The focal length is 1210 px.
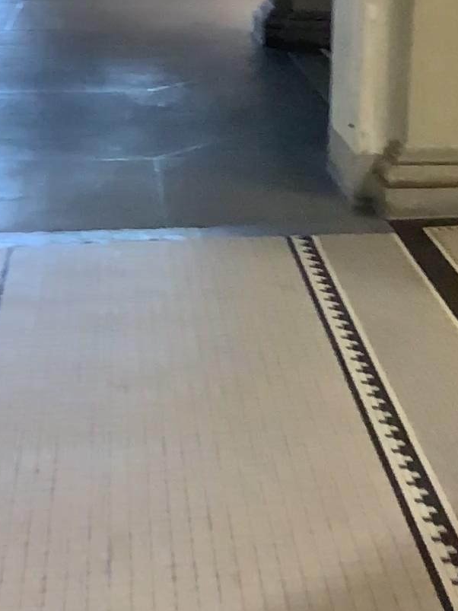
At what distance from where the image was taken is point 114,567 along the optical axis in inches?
106

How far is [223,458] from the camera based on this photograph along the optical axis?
10.2 ft

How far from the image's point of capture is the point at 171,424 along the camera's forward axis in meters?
3.28

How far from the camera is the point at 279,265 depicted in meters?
4.38

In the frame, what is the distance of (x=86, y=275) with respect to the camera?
4.28m

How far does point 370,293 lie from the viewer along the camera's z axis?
4148 mm

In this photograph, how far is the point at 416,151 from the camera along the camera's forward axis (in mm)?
4900
